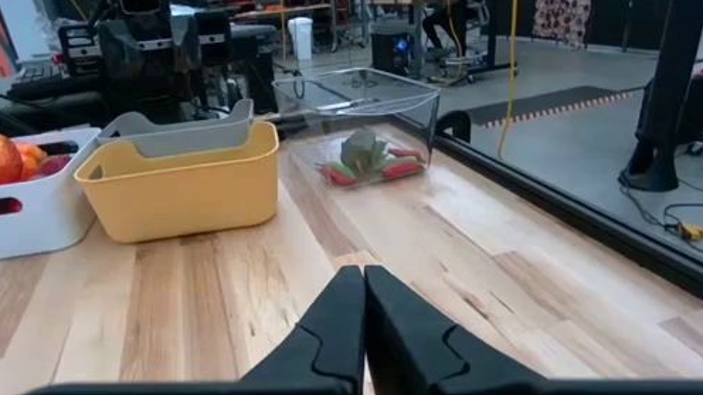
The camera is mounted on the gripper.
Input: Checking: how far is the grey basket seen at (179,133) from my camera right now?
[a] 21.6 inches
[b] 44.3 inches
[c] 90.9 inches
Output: a
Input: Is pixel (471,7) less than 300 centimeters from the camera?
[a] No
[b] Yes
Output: a
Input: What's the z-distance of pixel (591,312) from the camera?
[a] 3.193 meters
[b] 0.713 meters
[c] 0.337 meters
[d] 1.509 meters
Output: c
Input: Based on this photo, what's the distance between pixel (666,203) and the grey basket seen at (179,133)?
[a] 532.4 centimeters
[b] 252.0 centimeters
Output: b
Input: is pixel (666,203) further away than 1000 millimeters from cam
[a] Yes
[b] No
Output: a
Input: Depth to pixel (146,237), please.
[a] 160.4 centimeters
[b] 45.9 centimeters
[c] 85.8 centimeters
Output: b
